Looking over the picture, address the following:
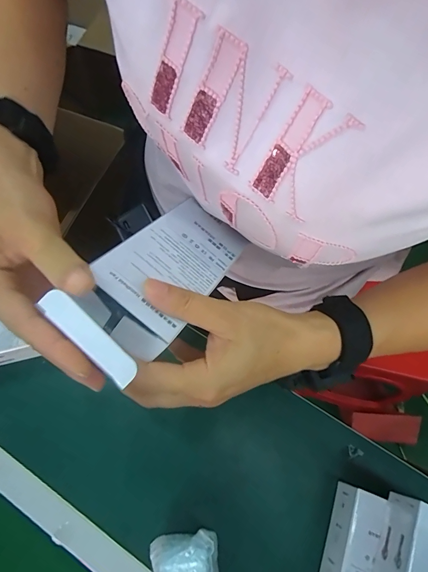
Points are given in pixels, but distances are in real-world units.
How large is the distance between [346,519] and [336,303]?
1.048ft

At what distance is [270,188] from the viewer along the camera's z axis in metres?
0.185

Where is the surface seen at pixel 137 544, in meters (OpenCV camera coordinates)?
(-0.100, 0.334, 0.449)

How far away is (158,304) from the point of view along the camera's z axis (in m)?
0.218

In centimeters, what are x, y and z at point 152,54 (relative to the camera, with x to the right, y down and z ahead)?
(-3.2, -12.0, 18.0)

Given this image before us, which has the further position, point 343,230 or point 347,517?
point 347,517

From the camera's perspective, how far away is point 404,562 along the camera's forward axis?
0.348m

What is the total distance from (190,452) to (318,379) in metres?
0.309

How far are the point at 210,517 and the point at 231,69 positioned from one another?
0.529 m

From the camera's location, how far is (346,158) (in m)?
0.160

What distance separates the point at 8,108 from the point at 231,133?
169mm

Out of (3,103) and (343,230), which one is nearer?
(343,230)

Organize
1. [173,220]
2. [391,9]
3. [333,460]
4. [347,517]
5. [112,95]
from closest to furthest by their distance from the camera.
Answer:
1. [391,9]
2. [173,220]
3. [347,517]
4. [333,460]
5. [112,95]

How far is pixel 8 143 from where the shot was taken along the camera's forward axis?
0.234 meters

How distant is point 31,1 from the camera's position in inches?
11.12

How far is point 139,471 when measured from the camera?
51.2cm

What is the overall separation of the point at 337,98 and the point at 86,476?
1.849ft

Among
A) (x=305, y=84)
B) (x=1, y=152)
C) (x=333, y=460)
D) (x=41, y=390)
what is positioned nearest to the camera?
(x=305, y=84)

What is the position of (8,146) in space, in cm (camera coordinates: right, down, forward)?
(-13.7, -9.3, 23.2)

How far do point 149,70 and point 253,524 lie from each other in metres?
0.546

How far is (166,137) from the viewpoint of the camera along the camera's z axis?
0.213 meters

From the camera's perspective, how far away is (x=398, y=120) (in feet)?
0.469

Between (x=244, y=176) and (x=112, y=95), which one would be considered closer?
(x=244, y=176)
